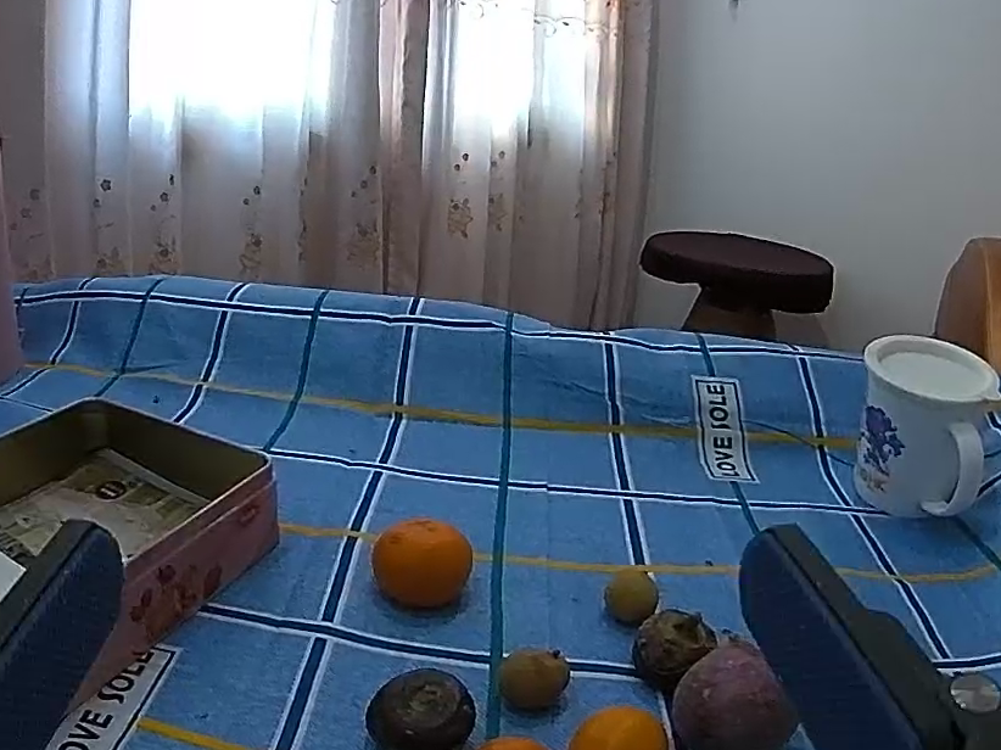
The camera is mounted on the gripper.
Prompt: What is the depth value of the dark round fruit at (x=418, y=714)? Report lengths in millimeters. Answer in a sentence.
Response: From where the picture was taken, the dark round fruit at (x=418, y=714) is about 244 millimetres away.

Prompt: Which has the lower depth value, the blue checked tablecloth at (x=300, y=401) or the tangerine? Answer in a sentence.
Response: Comparing the blue checked tablecloth and the tangerine, the smaller distance from the camera belongs to the tangerine.

Prompt: Measure the blue checked tablecloth to the dark round fruit at (x=418, y=714), straight line. Report lengths in millimeters. Answer in a sentence.
Response: The segment joining the blue checked tablecloth and the dark round fruit at (x=418, y=714) has a length of 325 millimetres.

Prompt: Do you know how wide the tangerine is? Report lengths in millimeters. Answer in a sentence.
Response: The physical width of the tangerine comes out to 47 millimetres.

Prompt: What distance is the purple passion fruit at (x=732, y=705) from the camera at? Report lengths in millimeters. Answer in a sentence.
Response: The distance between the camera and the purple passion fruit at (x=732, y=705) comes out to 222 millimetres.

